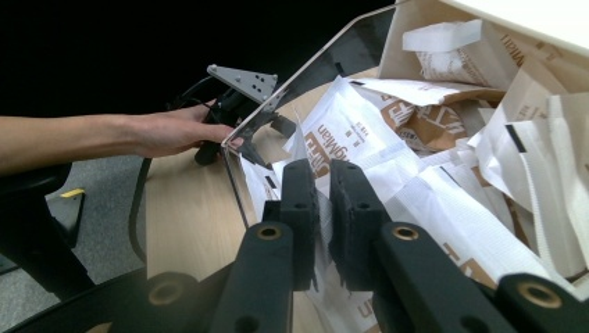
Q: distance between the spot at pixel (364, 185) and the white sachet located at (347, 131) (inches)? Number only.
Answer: 2.3
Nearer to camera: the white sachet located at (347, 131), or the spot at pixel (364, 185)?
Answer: spot at pixel (364, 185)
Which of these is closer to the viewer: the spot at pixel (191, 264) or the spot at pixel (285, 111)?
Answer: spot at pixel (285, 111)
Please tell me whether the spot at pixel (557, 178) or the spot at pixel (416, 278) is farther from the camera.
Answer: spot at pixel (557, 178)
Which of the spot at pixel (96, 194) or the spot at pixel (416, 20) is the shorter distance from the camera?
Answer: spot at pixel (416, 20)
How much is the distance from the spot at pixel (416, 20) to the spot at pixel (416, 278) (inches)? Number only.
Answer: 5.4
